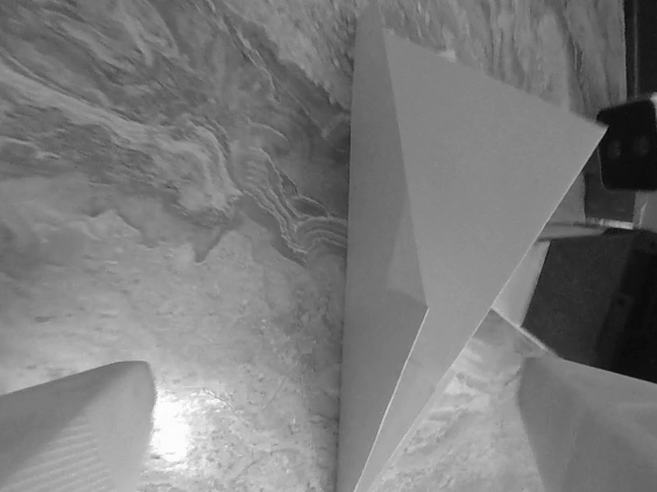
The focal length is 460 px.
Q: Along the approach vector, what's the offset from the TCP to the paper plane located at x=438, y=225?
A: 5.0 centimeters more.
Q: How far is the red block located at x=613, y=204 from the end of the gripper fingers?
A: The gap is 31.2 centimeters.
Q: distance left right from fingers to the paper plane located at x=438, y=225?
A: 3.0 centimeters right.
